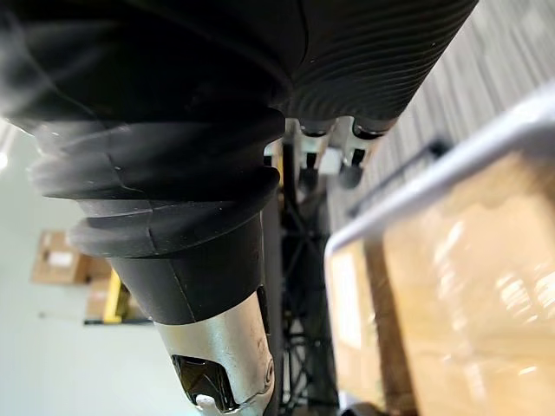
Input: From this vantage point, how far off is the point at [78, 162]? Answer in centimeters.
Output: 5.0 cm.
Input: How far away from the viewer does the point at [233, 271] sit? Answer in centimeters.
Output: 7.6 cm.
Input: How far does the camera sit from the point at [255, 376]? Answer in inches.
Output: 3.7 in.
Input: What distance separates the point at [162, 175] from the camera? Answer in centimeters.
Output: 5.3 cm.
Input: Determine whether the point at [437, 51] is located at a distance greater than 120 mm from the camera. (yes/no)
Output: No.
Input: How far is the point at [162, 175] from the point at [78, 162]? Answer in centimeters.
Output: 1.5 cm.
